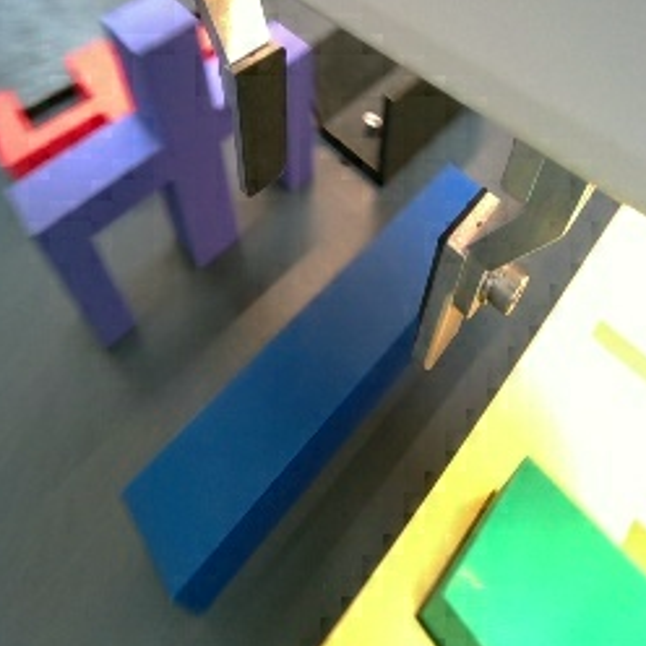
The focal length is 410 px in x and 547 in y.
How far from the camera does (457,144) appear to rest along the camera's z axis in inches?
11.44

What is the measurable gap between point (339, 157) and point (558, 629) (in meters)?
0.24

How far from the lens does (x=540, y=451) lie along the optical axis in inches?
5.34

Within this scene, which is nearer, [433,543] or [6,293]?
[433,543]

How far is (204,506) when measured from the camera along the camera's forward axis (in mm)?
145

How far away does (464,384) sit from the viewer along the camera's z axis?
8.15 inches

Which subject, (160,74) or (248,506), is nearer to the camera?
(248,506)

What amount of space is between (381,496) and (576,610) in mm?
97

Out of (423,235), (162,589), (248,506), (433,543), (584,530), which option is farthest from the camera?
(423,235)

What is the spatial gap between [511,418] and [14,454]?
0.22m

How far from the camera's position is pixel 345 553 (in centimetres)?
17.2

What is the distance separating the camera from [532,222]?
0.10 m

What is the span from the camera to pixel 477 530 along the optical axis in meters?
0.11

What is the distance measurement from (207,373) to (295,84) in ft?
0.43

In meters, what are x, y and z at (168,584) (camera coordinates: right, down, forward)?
(-0.052, 0.066, 0.134)

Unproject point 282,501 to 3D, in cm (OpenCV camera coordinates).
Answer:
(-1.7, 5.5, 16.8)

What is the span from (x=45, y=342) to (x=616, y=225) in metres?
0.29

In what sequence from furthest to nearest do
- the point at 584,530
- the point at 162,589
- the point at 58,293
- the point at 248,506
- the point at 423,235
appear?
1. the point at 58,293
2. the point at 423,235
3. the point at 162,589
4. the point at 248,506
5. the point at 584,530

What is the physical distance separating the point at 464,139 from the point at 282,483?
230 millimetres

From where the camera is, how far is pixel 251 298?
0.23 meters

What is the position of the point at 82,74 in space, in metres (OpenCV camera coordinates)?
(-0.170, -0.132, 0.283)

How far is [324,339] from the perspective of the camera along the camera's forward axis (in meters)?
0.18

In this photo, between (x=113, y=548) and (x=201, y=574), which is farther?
(x=113, y=548)
